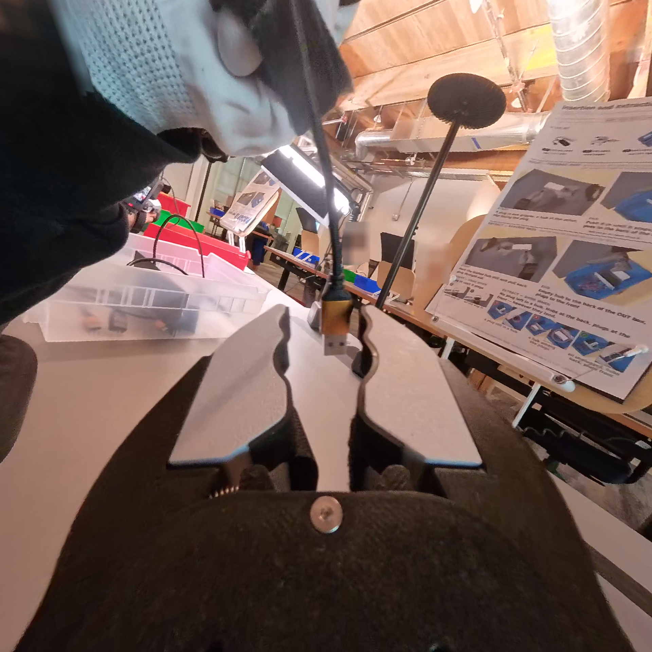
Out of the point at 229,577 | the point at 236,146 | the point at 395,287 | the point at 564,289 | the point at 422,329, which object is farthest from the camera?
the point at 395,287

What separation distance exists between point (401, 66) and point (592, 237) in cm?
451.1

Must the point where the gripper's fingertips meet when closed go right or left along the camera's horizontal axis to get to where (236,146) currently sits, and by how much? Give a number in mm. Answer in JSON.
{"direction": "left", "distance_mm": 39}

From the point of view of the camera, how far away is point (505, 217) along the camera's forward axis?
0.482 m

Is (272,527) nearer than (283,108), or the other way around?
(272,527)

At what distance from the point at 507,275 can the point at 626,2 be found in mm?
3423

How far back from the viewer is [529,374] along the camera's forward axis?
0.386m

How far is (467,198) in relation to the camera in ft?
15.233

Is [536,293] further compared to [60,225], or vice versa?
[536,293]

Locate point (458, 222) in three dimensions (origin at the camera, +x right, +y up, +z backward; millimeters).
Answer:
(2286, 1778, -4703)

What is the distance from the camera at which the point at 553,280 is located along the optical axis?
40.4 centimetres

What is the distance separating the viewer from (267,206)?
107.1 cm

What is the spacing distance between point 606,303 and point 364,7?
4224 mm

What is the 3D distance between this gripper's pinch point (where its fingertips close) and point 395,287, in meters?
2.111

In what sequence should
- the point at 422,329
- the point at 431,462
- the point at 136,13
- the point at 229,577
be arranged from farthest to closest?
the point at 422,329 → the point at 136,13 → the point at 431,462 → the point at 229,577

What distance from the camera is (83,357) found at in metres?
0.295

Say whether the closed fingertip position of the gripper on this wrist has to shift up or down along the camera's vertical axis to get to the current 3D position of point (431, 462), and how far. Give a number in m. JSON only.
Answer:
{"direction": "down", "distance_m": 0.039}

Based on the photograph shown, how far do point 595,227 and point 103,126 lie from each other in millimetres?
560

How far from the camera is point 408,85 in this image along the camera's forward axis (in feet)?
11.063

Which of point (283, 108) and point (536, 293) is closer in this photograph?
point (283, 108)

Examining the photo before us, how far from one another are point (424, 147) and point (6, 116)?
439.0cm

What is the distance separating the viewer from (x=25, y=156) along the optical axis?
0.323ft

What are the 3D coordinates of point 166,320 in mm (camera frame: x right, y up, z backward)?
(-221, 7, -379)

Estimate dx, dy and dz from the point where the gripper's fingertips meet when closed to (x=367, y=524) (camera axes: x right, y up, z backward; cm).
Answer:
(0.8, -4.4, 9.6)

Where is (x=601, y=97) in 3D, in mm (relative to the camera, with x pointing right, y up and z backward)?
(2060, 1705, -2042)

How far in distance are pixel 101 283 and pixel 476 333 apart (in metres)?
0.515

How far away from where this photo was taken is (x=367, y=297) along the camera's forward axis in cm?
208.6
